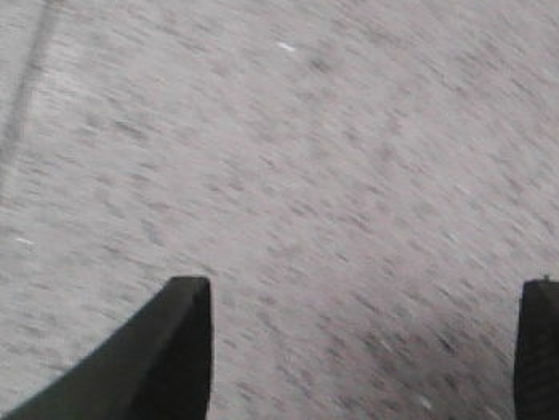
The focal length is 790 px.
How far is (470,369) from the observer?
221 millimetres

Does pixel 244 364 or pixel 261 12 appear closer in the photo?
pixel 244 364

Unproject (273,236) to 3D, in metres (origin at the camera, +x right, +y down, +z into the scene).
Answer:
(-0.002, 0.007, 0.229)

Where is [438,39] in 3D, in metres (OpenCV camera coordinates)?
(0.051, -0.055, 0.249)

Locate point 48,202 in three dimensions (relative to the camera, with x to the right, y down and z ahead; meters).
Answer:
(-0.064, -0.003, 0.232)

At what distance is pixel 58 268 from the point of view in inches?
8.90

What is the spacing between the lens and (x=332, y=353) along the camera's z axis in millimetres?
220

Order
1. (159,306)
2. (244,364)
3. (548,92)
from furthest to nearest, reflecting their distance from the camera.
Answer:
(548,92) → (244,364) → (159,306)

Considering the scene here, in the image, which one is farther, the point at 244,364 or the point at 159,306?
the point at 244,364

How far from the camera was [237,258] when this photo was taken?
0.227 meters

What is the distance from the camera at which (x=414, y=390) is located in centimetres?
21.9

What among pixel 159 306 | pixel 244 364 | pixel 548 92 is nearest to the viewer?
pixel 159 306

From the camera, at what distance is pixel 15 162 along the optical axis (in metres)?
0.235

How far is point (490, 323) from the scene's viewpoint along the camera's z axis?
0.224 metres

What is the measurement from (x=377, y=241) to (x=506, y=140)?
2.10 inches

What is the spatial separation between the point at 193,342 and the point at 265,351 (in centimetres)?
11.5

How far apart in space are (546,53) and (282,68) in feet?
0.287

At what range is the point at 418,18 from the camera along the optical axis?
251 mm

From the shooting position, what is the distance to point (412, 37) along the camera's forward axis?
9.81 inches

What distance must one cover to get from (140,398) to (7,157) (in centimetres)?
16.4

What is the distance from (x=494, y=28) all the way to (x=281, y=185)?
9.0 centimetres

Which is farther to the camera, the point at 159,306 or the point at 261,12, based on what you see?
the point at 261,12

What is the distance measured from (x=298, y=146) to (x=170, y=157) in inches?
1.48
